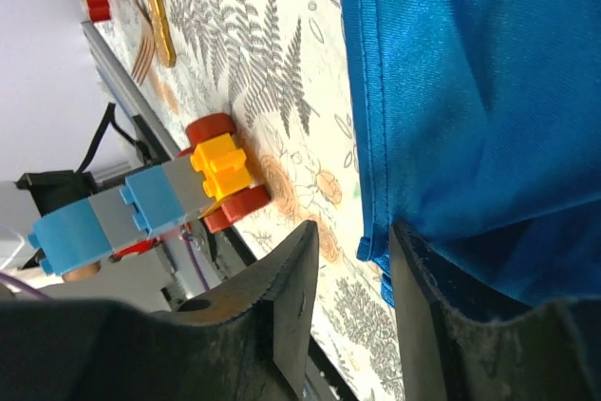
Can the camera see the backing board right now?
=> Nope.
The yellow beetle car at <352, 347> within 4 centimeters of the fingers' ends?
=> Not in this picture.
